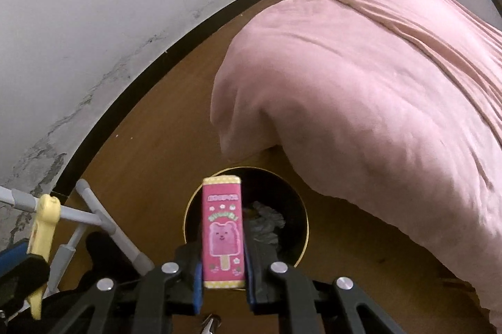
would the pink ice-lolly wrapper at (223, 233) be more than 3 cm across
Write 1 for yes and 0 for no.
0
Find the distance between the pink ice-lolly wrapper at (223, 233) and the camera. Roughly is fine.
As far as I can tell, the pink ice-lolly wrapper at (223, 233) is 9 cm from the camera.
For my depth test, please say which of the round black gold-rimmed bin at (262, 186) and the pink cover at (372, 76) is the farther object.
In this photo, of the round black gold-rimmed bin at (262, 186) and the pink cover at (372, 76), the more distant one is the round black gold-rimmed bin.
